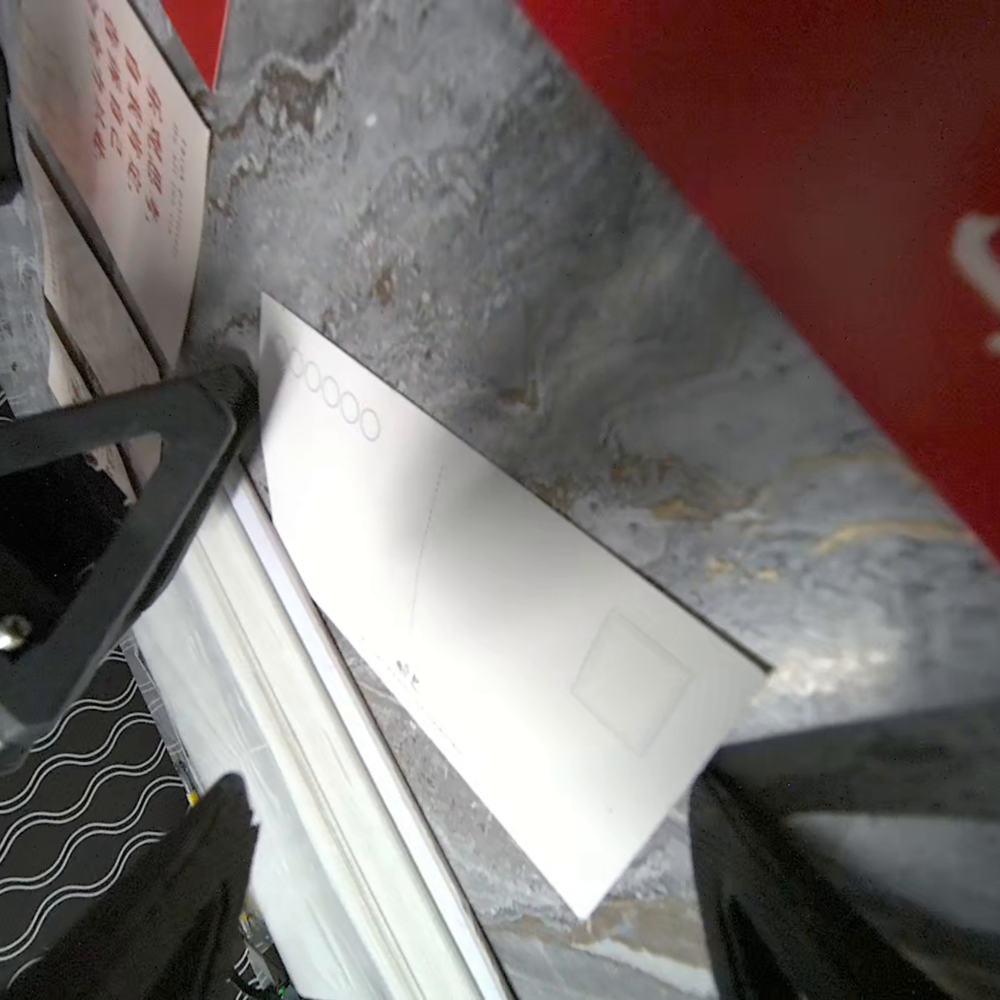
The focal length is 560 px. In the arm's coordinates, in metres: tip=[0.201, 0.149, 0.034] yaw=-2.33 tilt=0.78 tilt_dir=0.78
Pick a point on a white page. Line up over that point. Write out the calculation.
White page: pixel (568, 685)
Going straight down, the gripper lands at: (581, 709)
Gap right in the picture ≈ -0.003 m
Gap up in the picture ≈ 0.004 m
Picture right, in the arm's axes = (cos(yaw), sin(yaw)) = (cos(-2.33), sin(-2.33)) = (-0.688, -0.725)
Picture up, in the arm's axes = (-sin(yaw), cos(yaw)) = (0.725, -0.688)
Move = gap right × picture right + gap up × picture up = -0.003 × (-0.688, -0.725) + 0.004 × (0.725, -0.688) = (0.005, -0.001) m
Goal = tip + move = (0.201, 0.149) + (0.005, -0.001) = (0.206, 0.148) m
Distance to move = √(0.005² + (-0.001)²) = 0.005 m
Lined up before the move (within 0.02 m)? 0.005 < 0.02, so yes
